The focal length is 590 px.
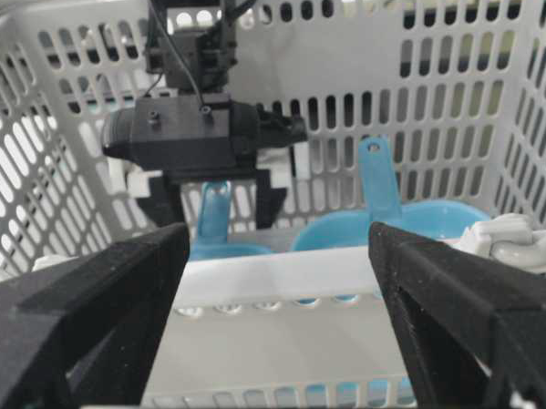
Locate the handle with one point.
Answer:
(213,214)

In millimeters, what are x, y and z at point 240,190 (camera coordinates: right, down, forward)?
(-27, -11, 490)

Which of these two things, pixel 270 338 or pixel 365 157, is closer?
pixel 270 338

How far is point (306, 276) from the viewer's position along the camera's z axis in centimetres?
20.1

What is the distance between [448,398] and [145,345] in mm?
65

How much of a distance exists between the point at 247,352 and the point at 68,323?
0.165 m

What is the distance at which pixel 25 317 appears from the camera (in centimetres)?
8.5

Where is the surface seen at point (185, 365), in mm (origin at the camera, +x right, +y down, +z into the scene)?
(-37, 69, 251)

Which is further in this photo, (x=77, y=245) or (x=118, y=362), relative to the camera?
(x=77, y=245)

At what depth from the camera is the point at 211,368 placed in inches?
9.99

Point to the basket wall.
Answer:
[70,171]

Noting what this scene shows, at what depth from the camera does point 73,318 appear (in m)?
0.091

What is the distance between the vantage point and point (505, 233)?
18.9 cm

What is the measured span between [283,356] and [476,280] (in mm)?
159

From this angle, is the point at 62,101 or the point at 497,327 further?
the point at 62,101

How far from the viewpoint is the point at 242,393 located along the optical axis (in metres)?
0.271

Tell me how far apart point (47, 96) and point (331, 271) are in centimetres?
29.9

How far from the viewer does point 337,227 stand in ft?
1.256

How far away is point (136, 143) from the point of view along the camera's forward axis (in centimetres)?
31.0
